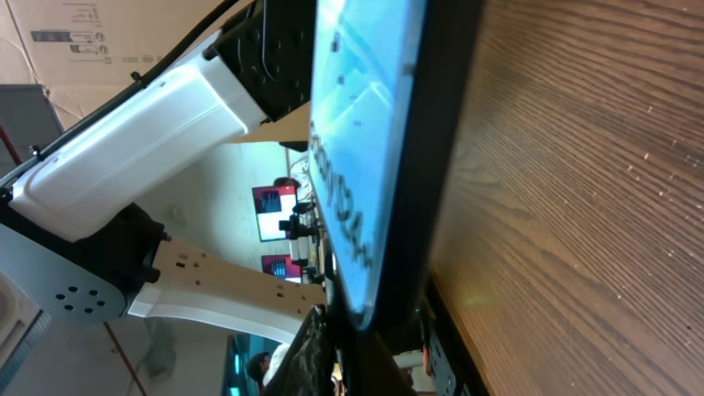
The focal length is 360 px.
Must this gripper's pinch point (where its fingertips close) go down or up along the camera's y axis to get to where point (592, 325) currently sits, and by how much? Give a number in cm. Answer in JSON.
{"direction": "down", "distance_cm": 4.6}

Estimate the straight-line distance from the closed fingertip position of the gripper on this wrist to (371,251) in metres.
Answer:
0.05

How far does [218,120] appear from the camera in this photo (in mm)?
230

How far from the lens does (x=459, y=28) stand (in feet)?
0.12

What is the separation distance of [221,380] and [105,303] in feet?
16.68

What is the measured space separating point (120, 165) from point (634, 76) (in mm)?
310

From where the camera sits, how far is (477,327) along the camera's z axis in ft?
1.22

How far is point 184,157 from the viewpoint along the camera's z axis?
24.5cm

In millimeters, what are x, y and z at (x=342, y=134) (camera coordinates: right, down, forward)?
(-1, -11, 66)

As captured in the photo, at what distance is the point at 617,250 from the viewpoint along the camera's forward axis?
0.20 metres

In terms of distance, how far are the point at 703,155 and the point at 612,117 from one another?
0.05 m

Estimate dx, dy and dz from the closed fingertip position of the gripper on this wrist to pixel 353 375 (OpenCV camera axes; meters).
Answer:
(0.001, 0.001, -0.023)

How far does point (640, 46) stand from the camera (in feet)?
0.59

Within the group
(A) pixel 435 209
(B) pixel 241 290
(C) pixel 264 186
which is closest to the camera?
(A) pixel 435 209

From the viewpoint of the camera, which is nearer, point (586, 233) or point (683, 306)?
point (683, 306)

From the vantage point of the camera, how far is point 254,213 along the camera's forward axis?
443.7 cm

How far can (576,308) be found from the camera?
23.3 cm

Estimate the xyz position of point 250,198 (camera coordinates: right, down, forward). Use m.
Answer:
(-1.205, 0.027, 4.374)

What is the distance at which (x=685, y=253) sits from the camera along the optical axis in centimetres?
16.5

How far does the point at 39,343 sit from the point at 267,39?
14.242 ft

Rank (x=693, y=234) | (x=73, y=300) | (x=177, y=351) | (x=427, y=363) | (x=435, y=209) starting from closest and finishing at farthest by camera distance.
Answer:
(x=435, y=209) < (x=693, y=234) < (x=73, y=300) < (x=427, y=363) < (x=177, y=351)

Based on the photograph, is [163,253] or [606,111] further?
[163,253]

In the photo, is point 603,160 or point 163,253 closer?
point 603,160

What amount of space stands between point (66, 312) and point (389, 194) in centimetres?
35.5

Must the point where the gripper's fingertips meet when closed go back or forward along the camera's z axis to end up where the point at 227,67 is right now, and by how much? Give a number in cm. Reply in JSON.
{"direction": "forward", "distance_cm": 11.5}

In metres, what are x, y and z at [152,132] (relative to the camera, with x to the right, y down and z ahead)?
(-0.127, -0.041, 0.230)

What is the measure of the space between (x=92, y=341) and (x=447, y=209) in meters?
4.65
